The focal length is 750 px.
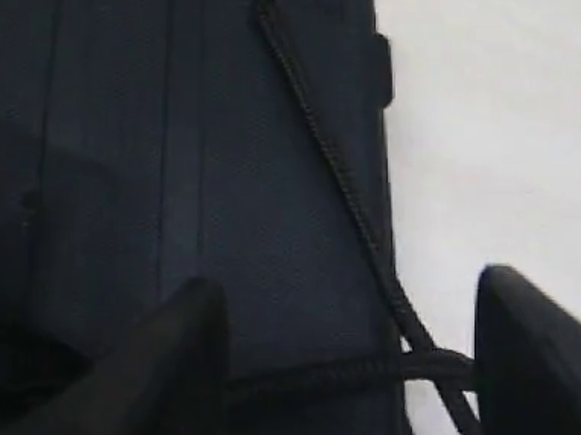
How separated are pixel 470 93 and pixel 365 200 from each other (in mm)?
101

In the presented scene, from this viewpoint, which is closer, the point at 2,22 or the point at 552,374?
the point at 552,374

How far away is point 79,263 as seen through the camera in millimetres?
231

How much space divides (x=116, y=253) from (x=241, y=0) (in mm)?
95

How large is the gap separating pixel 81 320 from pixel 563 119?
210mm

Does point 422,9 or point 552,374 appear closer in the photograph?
point 552,374

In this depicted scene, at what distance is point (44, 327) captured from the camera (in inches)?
8.91

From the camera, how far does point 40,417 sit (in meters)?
0.08

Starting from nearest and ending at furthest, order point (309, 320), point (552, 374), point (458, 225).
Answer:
point (552, 374), point (309, 320), point (458, 225)

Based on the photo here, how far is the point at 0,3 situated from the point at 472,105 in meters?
0.19

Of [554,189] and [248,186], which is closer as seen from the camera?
[248,186]

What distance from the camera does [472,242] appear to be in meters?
0.30

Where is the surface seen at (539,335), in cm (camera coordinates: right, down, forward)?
(3.0, 1.4, 9.2)

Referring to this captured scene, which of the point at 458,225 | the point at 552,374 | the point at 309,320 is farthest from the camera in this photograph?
the point at 458,225

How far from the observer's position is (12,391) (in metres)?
0.22

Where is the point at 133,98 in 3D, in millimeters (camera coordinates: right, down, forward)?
(-51, -39, 244)

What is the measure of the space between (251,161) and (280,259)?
3.3 centimetres

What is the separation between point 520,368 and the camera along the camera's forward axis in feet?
0.32

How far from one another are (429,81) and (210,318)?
0.748 ft

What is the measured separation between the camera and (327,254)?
0.773 ft

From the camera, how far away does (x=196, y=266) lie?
23.3 centimetres

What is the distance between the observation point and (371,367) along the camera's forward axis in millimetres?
225

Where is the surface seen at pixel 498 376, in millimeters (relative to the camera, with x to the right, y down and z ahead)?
(30, 23, 110)
